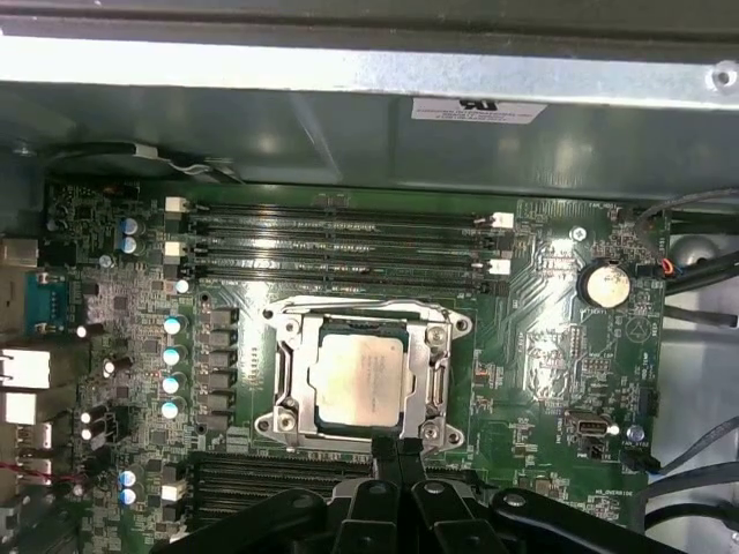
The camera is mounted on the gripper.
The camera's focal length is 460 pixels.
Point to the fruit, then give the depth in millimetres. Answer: No fruit in view
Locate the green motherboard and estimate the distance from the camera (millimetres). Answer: [543, 347], 221 mm
